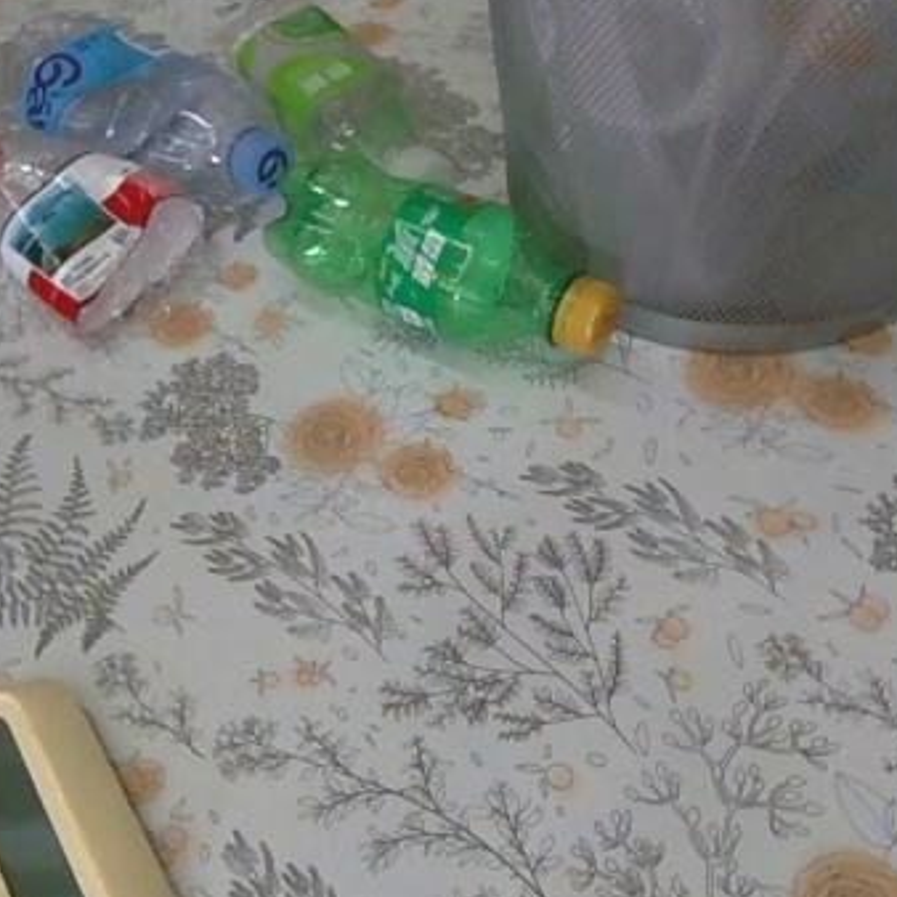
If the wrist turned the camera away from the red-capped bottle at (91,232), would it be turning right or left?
right
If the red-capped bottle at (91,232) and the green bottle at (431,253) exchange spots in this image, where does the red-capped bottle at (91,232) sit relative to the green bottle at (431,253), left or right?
right
